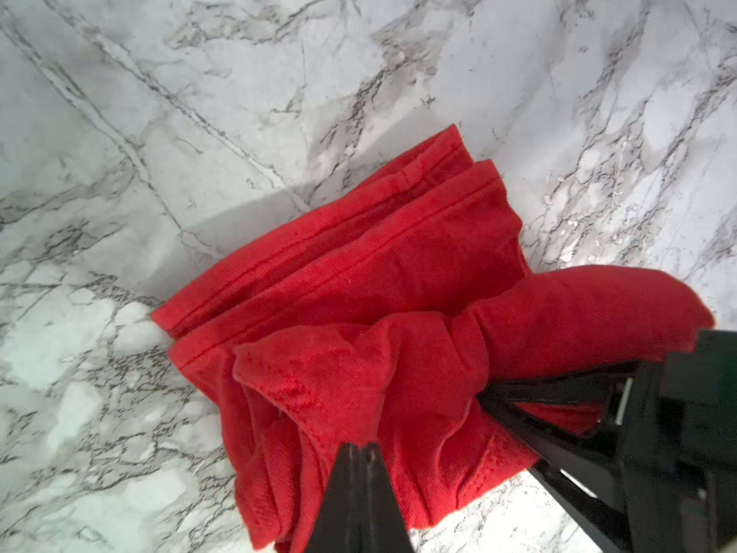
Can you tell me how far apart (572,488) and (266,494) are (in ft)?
0.460

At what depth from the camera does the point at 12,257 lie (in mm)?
147

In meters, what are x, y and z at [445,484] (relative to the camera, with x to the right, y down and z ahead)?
(0.039, 0.100, 0.160)

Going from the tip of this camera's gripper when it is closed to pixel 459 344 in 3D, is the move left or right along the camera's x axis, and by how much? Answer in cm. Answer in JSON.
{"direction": "right", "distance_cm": 5.5}

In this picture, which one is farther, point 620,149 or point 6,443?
point 620,149

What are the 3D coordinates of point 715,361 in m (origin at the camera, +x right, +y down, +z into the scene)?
(0.115, 0.027, 0.109)

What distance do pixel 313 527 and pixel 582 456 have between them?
4.30 inches

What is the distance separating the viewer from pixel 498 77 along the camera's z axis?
0.727 feet

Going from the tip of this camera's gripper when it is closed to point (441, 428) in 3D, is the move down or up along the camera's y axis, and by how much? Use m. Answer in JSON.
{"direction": "down", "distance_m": 0.022}

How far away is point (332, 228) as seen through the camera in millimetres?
190

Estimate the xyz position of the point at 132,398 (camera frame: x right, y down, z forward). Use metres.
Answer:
(-0.136, 0.066, 0.170)

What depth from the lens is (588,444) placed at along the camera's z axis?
0.124 m

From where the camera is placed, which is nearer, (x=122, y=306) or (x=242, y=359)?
(x=242, y=359)

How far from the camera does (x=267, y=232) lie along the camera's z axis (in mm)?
184

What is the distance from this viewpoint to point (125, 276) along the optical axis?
163 millimetres

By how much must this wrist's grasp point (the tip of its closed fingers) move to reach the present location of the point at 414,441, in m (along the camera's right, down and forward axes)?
(0.029, 0.029, 0.068)

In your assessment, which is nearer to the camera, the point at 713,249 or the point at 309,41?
the point at 309,41

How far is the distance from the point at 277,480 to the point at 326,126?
0.182 meters

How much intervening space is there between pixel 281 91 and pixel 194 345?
14.5 centimetres

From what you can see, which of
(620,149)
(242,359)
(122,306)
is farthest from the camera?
(620,149)

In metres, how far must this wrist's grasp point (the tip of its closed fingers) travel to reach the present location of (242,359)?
0.072

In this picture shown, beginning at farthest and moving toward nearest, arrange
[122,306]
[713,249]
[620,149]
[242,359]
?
[713,249], [620,149], [122,306], [242,359]

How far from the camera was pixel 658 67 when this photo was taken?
0.265 metres

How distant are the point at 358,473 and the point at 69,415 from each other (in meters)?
0.185

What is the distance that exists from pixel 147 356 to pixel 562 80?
33.1cm

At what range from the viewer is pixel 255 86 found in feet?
0.574

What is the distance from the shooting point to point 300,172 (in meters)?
0.187
